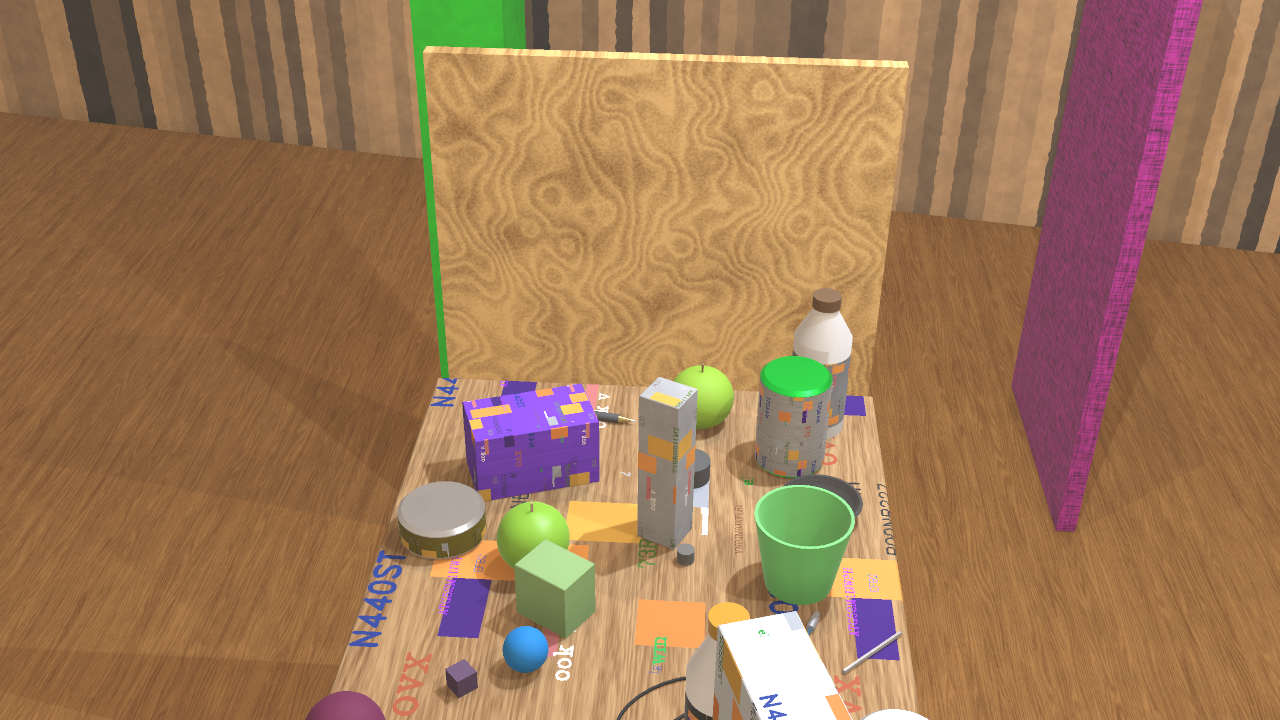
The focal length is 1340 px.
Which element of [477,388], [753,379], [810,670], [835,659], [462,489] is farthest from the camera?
[753,379]

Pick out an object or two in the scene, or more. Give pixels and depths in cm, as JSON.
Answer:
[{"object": "cap", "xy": [685, 554], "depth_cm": 128.1}, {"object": "can", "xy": [792, 416], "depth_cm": 135.7}]

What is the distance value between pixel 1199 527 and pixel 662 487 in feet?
6.131

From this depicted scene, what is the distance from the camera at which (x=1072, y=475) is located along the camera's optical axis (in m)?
2.652

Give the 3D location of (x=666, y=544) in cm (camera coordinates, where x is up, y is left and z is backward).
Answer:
(-18.0, -2.6, -130.8)

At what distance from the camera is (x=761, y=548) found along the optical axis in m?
1.231

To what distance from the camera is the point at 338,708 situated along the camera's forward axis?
41.14 inches

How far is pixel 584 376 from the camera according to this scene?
1.669 meters

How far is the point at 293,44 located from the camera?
4.125m

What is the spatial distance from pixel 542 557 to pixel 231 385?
6.994 feet

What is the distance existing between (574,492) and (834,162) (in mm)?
470

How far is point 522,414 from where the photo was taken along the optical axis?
1363 millimetres

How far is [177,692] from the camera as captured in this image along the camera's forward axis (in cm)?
234.3

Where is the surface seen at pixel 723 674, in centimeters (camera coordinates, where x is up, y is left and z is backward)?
(-21.7, -5.8, -92.5)

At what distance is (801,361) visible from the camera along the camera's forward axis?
4.566ft

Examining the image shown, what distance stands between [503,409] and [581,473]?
10.4 centimetres

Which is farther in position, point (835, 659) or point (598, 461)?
point (598, 461)

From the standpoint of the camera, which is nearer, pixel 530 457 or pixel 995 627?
pixel 530 457
